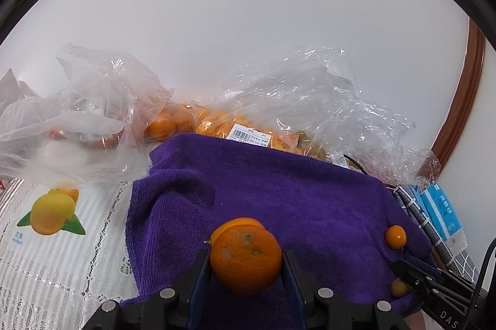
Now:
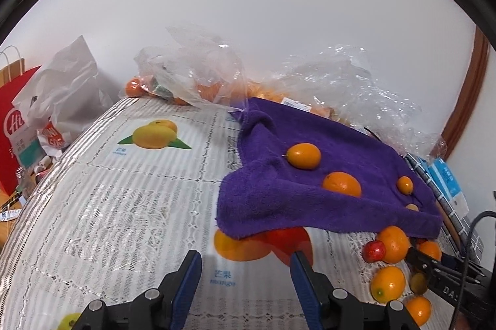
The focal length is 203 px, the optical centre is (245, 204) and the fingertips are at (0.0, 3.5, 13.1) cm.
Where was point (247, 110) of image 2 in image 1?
[146, 175]
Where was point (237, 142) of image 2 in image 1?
[127, 234]
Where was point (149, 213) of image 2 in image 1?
out of view
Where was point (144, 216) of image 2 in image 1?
out of view
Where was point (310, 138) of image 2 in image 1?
[266, 186]
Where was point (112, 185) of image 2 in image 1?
[10, 291]
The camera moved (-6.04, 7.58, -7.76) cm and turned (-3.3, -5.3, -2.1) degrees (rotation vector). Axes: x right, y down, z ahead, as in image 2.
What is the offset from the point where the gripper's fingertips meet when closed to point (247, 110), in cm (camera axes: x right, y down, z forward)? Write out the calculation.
Same point in image 1: (146, 175)
Lens distortion: too large to triangulate
Depth ~ 21.5 cm
Right of the camera ~ 0.2 cm
Down from the camera ~ -10.7 cm
From the fingertips = (right, down, depth) - fingertips = (0.2, -10.7, 21.5) - (0.0, 3.5, 13.1) = (0.2, -14.2, 8.4) cm
Is that point where the fingertips would close? no
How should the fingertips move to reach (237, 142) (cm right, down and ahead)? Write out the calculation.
Same point in image 1: (127, 234)
Lens distortion: too large to triangulate
Depth ~ 20.0 cm
Right of the camera ~ -0.8 cm
Down from the camera ~ -6.4 cm
From the fingertips = (right, down, depth) - fingertips = (-0.8, -6.4, 20.0) - (0.0, 3.5, 13.1) = (-0.8, -9.9, 6.9) cm
Is that point where the fingertips would close? no
